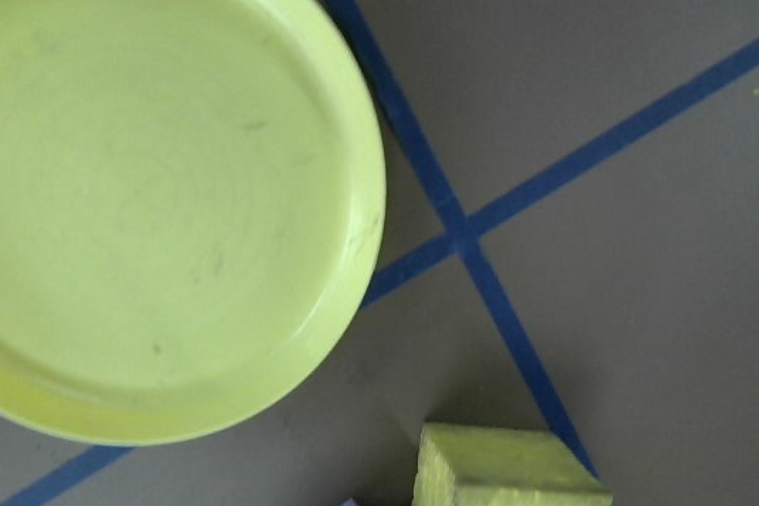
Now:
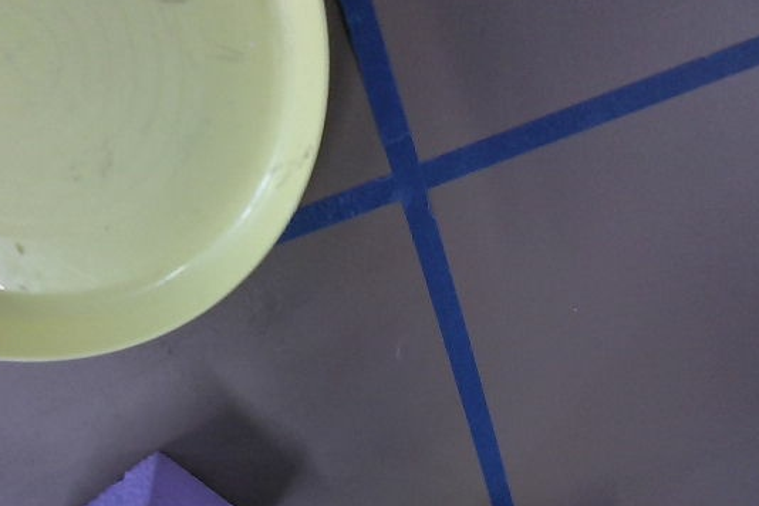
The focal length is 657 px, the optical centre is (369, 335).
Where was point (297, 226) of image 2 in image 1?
[374, 290]
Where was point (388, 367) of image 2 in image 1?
[478, 404]
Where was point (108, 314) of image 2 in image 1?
[233, 391]
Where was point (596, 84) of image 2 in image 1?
[598, 125]
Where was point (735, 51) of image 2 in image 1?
[707, 75]
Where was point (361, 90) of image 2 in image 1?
[408, 168]
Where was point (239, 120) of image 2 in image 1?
[317, 209]
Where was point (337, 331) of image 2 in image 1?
[426, 378]
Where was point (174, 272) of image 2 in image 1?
[281, 345]
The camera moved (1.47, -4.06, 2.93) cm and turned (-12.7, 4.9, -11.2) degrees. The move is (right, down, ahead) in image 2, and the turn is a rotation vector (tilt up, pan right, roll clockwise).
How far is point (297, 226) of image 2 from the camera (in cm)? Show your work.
Same point in image 1: (374, 290)
Lens distortion: small
Corrected for the turn = (374, 290) rotated by (12.7, -4.9, 11.2) degrees = (341, 136)
Disparity in y = 136 - 226 = -90 px
Pixels from centre = 136 - 335 = -199 px
Depth = (focal length · move down - pixels from centre · move ahead) / disparity = (657 · (-4.06) - (-199) · 2.93) / (-90) = (-2667.42 - (-583.07)) / (-90) = -2084.35 / (-90) = 23.2 cm
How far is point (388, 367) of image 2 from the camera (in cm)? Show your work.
Same point in image 1: (478, 404)
Lens distortion: small
Corrected for the turn = (478, 404) rotated by (12.7, -4.9, 11.2) degrees = (420, 273)
Disparity in y = 273 - 367 = -94 px
Pixels from centre = 273 - 335 = -62 px
Depth = (focal length · move down - pixels from centre · move ahead) / disparity = (657 · (-4.06) - (-62) · 2.93) / (-94) = (-2667.42 - (-181.66)) / (-94) = -2485.76 / (-94) = 26.4 cm
